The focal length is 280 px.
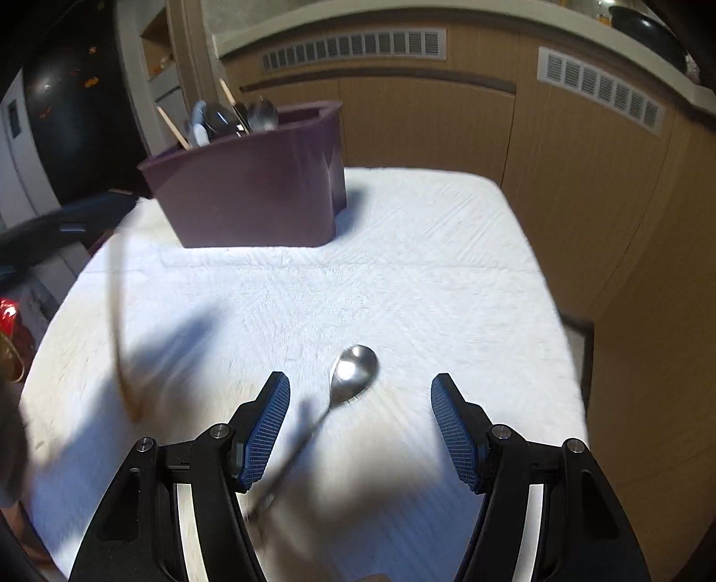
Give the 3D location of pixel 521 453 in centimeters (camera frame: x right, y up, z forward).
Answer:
(4.7, -4.4, 6.2)

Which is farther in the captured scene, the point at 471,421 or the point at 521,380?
the point at 521,380

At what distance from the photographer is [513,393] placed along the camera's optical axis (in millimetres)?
135

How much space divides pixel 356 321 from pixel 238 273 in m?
0.113

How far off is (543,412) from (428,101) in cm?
63.9

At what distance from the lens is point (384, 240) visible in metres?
0.224

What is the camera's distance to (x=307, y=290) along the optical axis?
0.641ft

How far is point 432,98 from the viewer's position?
478mm

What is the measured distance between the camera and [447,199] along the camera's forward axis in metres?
0.262

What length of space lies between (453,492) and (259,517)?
3.86 inches

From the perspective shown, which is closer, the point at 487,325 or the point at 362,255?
the point at 487,325

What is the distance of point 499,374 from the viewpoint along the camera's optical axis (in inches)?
5.63

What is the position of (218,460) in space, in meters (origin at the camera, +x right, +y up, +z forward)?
(-0.039, -0.044, 0.061)

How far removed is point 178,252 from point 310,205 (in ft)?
0.546

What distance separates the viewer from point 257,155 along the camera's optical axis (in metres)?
0.163

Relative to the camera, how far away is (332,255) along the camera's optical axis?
0.217 m

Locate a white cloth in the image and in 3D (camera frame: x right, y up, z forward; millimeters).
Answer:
(403, 251), at (35, 41, 214)
